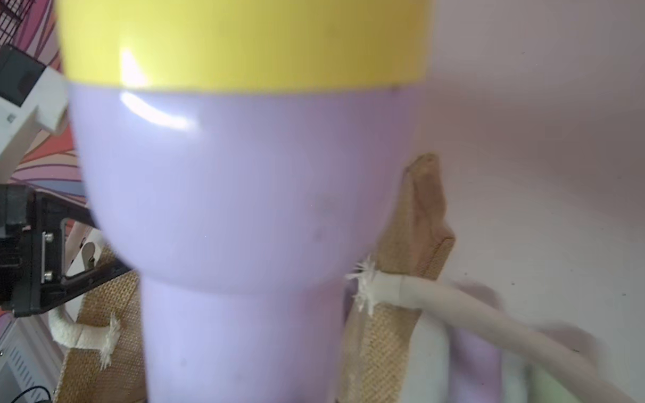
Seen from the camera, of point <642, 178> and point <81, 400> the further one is point <642, 178>.
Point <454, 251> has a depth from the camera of 39.2 centimetres.
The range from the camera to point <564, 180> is 39.3 centimetres.
